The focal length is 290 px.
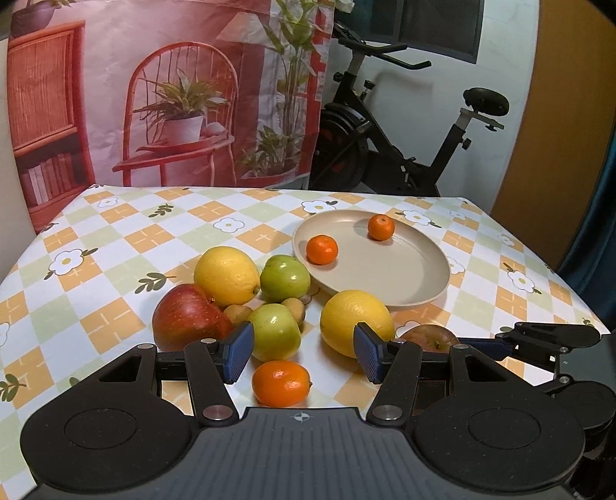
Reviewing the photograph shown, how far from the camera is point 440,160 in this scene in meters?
1.100

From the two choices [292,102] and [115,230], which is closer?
[115,230]

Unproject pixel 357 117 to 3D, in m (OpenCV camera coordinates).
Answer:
(0.264, -0.681, 1.249)

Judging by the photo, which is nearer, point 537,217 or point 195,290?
point 195,290

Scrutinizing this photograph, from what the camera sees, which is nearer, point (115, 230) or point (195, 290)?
point (195, 290)

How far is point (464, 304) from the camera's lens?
312 mm

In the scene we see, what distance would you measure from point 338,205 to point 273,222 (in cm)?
13.2

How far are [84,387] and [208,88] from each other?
0.955 m

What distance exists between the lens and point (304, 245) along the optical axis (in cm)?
35.2

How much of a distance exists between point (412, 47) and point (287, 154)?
978mm

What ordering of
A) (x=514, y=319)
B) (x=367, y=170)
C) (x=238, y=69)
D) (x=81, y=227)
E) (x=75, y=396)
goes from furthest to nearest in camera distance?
(x=367, y=170) > (x=238, y=69) > (x=81, y=227) > (x=514, y=319) > (x=75, y=396)

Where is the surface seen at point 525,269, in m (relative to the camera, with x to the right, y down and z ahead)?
(0.388, 0.018, 0.393)

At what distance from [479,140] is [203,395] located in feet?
5.129

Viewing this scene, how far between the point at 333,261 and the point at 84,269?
0.310 m

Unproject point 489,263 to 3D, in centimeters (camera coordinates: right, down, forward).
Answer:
(30.0, 0.6, 39.5)

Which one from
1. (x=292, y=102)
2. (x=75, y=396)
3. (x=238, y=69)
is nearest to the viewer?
(x=75, y=396)

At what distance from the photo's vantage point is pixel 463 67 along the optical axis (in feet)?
3.372

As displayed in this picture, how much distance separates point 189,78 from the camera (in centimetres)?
69.8

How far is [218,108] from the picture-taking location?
0.845 metres

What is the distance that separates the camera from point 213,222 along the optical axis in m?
0.399

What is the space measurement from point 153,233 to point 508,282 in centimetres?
52.4

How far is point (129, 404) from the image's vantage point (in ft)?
0.184

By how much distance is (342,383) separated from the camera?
21.9 cm
